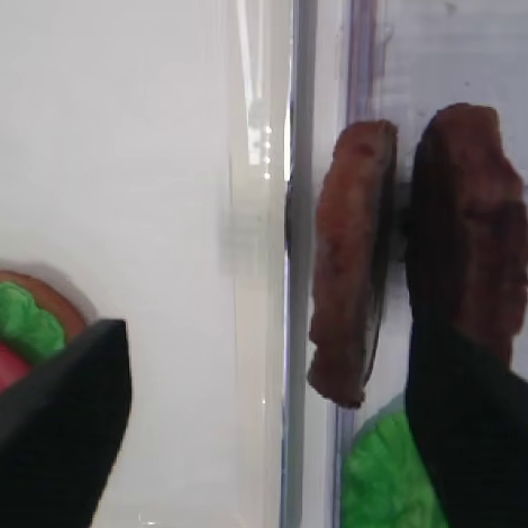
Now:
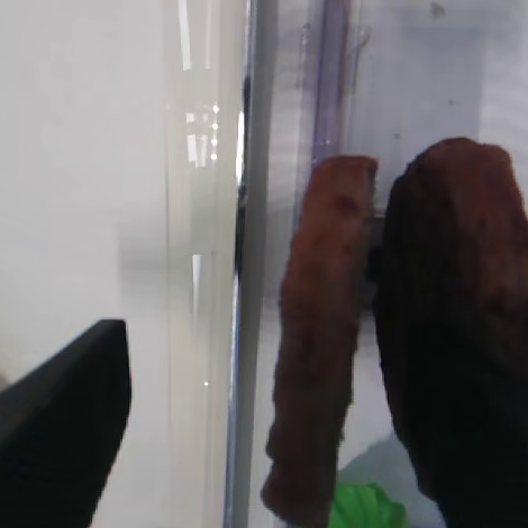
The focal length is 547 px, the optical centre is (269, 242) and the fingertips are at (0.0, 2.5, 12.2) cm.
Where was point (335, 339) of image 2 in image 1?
[355, 241]
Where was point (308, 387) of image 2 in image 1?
[337, 277]
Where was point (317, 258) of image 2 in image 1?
[341, 187]
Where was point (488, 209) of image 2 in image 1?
[469, 145]
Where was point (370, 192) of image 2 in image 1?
[388, 148]
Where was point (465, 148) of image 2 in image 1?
[462, 108]
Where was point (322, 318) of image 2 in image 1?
[345, 227]
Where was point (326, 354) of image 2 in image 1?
[348, 252]
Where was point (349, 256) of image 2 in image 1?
[366, 185]
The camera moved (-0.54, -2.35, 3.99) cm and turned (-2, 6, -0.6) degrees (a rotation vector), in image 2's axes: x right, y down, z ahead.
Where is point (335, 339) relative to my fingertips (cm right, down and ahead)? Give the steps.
Match in image 1: (355, 241)
Lens distortion: small
Without the rotation = (355, 241) rotated by (2, -6, 0.6) degrees = (297, 223)
Parallax in y = 223 - 339 = -116 px
Pixels from centre = 223 - 242 = -19 px
Depth = (focal length * move down - pixels from centre * move ahead) / parallax = (547 * (-2.35) - (-19) * 3.99) / (-116) = (-1285.45 - (-75.81)) / (-116) = -1209.64 / (-116) = 10.4 cm
Right of the camera = (x - centre x) * depth / focal length = (335 - 269) * 10.4 / 547 = 1.3 cm
Down from the camera = (y - centre y) * depth / focal length = (339 - 242) * 10.4 / 547 = 1.8 cm
From the fingertips = (right, down, depth) - fingertips = (1.3, 1.8, 10.4) - (0.0, 2.5, 12.2) = (1.3, -0.7, -1.8) cm
Between the fingers? maybe
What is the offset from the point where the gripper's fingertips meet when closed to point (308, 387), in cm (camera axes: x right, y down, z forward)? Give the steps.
Match in image 1: (337, 277)
Lens distortion: small
Without the rotation = (337, 277) rotated by (2, -6, 0.6) degrees = (279, 258)
Parallax in y = 258 - 387 = -129 px
Pixels from centre = 258 - 242 = 16 px
Depth = (focal length * move down - pixels from centre * move ahead) / parallax = (547 * (-2.35) - 16 * 3.99) / (-129) = (-1285.45 - 63.84) / (-129) = -1349.29 / (-129) = 10.5 cm
Right of the camera = (x - centre x) * depth / focal length = (308 - 269) * 10.5 / 547 = 0.7 cm
Down from the camera = (y - centre y) * depth / focal length = (387 - 242) * 10.5 / 547 = 2.8 cm
From the fingertips = (right, down, depth) - fingertips = (0.7, 2.8, 10.5) - (0.0, 2.5, 12.2) = (0.7, 0.3, -1.7) cm
Between the fingers? yes
